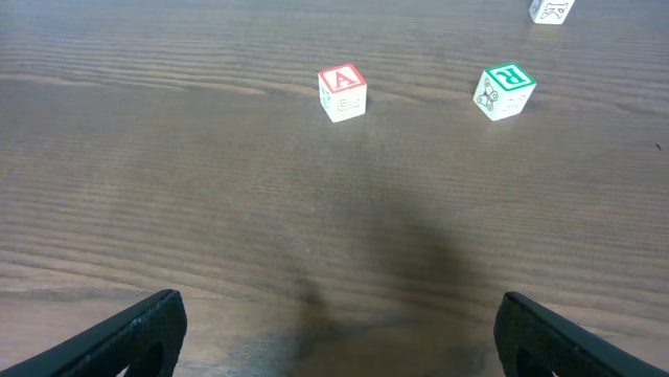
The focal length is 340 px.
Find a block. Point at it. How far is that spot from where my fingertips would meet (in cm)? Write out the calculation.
Where the fingertips would meet: at (333, 309), depth ≈ 9.5 cm
Block: at (342, 93), depth ≈ 25.6 cm
Forward = object depth − fingertip depth = 25.6 − 9.5 = 16.1 cm
Right of the fingertips ≈ 0.5 cm
Down from the fingertips ≈ -10.5 cm
Total distance = √(forward² + right² + down²) = √(16.1² + 0.5² + (-10.5)²) = 19.2 cm
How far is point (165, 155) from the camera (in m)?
0.260
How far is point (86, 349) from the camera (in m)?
0.061
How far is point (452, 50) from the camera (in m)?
0.331
